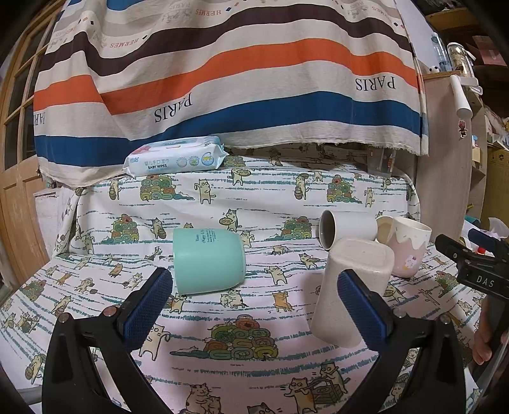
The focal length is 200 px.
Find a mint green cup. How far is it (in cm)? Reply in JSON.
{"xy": [209, 258], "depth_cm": 22.1}
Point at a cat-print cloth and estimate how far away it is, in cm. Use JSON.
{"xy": [241, 350], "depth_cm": 16.5}
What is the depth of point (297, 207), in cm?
40.3
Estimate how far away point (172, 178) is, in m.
0.358
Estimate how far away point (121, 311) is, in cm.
6.2
